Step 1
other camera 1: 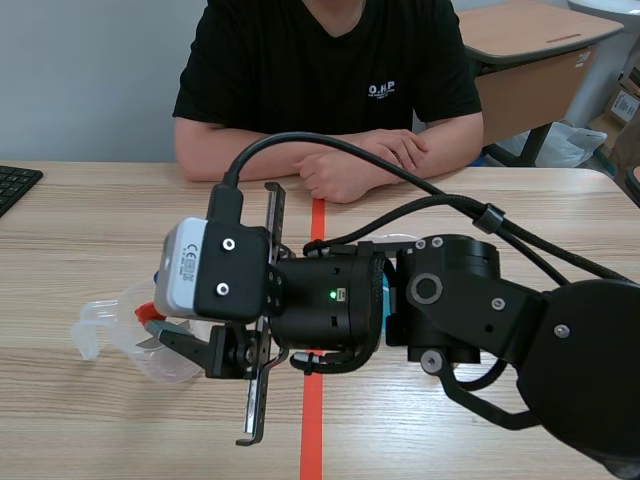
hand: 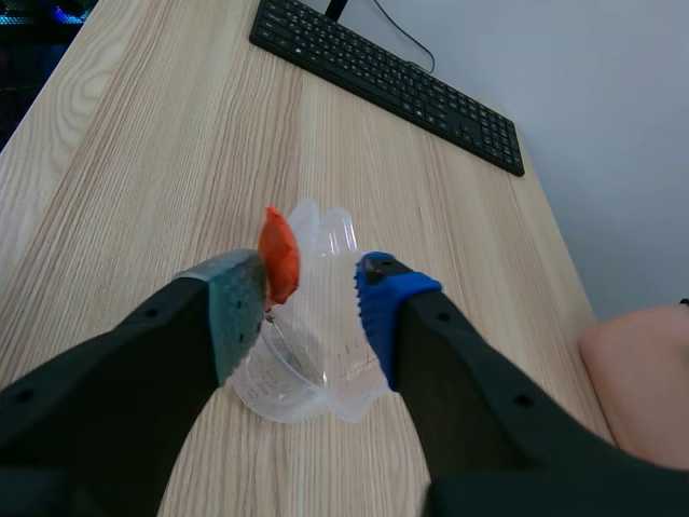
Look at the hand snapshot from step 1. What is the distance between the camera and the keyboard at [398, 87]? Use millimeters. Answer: About 547 millimeters from the camera.
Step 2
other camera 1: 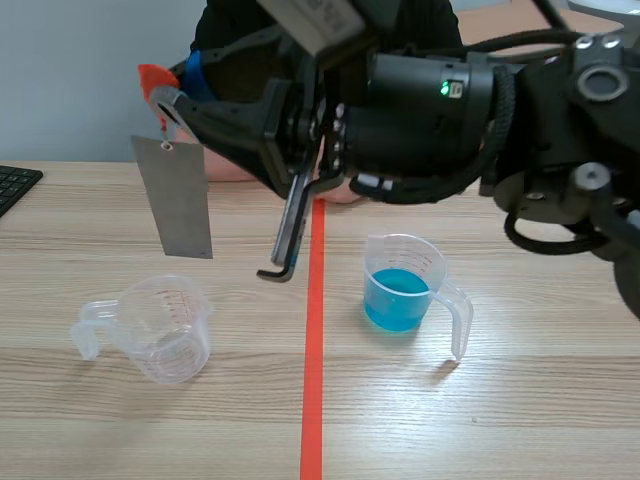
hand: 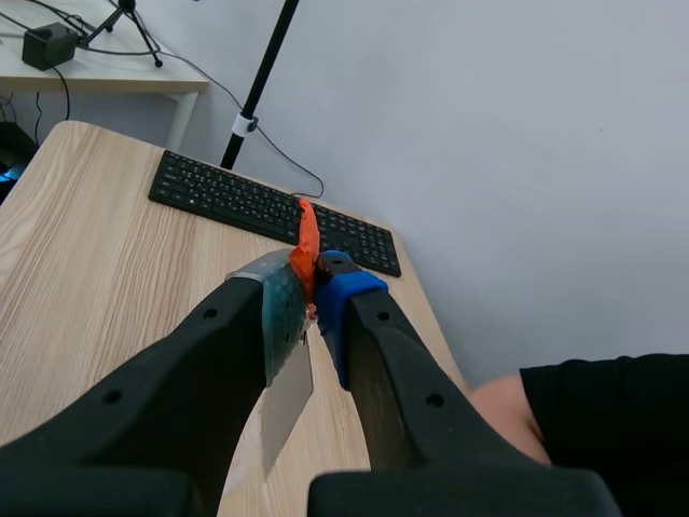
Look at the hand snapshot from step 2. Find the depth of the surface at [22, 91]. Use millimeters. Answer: I'd say 635 millimeters.
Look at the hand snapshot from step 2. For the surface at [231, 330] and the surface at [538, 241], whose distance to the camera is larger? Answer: It would be the surface at [538, 241].
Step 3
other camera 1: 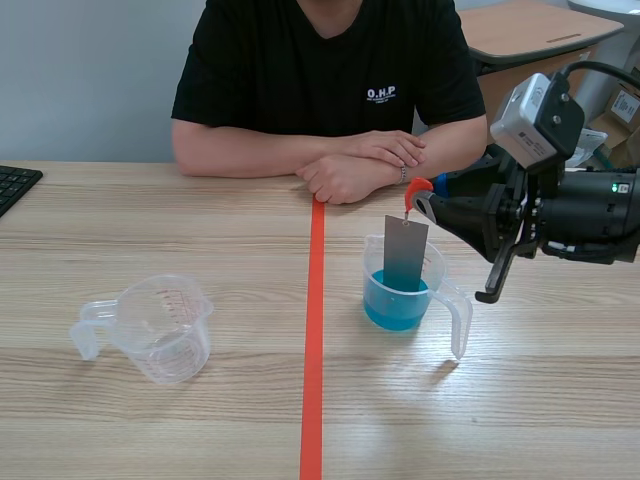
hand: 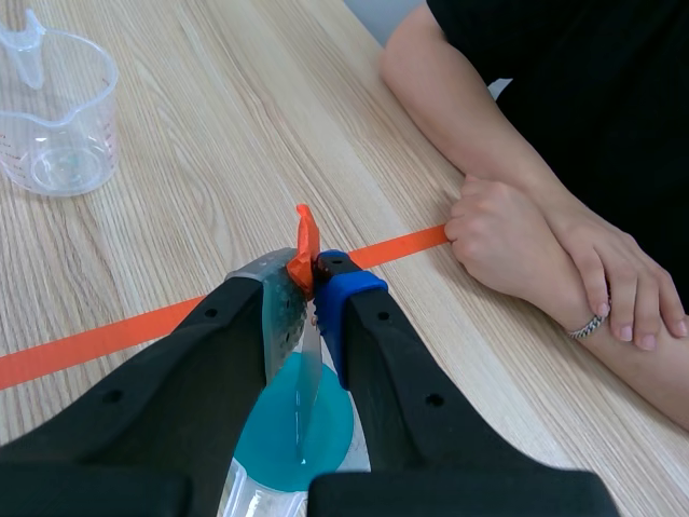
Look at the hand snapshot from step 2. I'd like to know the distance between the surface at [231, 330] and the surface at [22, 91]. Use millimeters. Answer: It's about 766 millimeters.
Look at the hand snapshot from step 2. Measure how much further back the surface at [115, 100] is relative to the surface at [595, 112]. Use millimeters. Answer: Close to 321 millimeters.
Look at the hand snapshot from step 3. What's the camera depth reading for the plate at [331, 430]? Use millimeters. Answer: 251 millimeters, roughly.
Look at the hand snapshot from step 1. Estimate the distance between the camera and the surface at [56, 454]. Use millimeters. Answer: It's 59 millimeters away.
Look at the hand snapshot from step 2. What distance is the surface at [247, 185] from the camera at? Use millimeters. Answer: 686 millimeters, roughly.
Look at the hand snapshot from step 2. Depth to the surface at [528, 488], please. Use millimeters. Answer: Close to 44 millimeters.
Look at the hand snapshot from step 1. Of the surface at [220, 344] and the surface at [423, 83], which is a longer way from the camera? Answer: The surface at [423, 83] is further.
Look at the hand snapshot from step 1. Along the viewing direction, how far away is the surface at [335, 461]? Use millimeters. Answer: Roughly 263 millimeters.
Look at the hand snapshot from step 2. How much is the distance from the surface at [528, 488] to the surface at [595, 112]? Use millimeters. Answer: It comes to 736 millimeters.
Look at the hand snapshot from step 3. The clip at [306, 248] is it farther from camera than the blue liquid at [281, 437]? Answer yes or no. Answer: No
